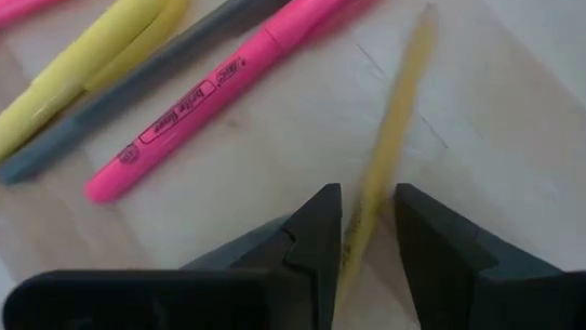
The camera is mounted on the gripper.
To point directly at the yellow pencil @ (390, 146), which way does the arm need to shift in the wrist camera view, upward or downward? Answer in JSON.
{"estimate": "up"}
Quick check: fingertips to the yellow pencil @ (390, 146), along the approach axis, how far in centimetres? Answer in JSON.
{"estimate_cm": 0.7}
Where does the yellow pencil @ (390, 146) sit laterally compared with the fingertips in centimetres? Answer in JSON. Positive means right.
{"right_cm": 0.7}
